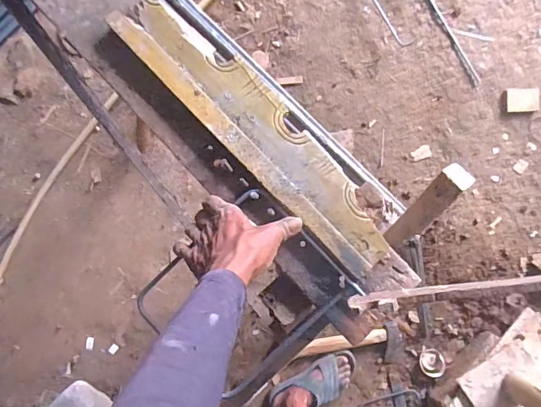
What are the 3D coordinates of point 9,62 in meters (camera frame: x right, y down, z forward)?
(-0.847, -0.458, 1.421)

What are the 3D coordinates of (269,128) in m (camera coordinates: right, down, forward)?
(-0.001, -0.090, 0.510)

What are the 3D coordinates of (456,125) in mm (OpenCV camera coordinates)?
(558, -234, 1234)

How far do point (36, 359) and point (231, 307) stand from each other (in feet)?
4.369

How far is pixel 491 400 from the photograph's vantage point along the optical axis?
1.084 meters

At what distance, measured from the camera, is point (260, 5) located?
53.38 inches

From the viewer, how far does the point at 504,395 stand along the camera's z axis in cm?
108.3

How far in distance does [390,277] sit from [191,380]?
0.280 m

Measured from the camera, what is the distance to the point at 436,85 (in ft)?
4.089

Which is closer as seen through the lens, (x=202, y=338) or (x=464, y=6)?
(x=202, y=338)

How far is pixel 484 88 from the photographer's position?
123.4cm

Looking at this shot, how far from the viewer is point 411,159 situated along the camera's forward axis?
124.6cm

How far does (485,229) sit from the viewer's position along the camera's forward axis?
1225 mm

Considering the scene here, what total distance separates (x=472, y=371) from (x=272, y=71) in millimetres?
1047

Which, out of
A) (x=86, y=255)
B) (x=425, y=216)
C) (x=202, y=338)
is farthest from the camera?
(x=86, y=255)

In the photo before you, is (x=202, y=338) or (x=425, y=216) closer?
(x=202, y=338)

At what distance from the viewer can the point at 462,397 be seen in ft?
3.594

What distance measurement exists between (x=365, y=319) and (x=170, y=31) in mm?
426

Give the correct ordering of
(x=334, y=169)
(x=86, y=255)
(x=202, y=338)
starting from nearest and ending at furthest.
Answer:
(x=202, y=338) < (x=334, y=169) < (x=86, y=255)

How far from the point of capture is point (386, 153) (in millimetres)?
1257

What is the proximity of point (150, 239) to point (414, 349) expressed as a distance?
873 mm

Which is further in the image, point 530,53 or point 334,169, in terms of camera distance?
point 530,53

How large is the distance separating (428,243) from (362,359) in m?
0.392
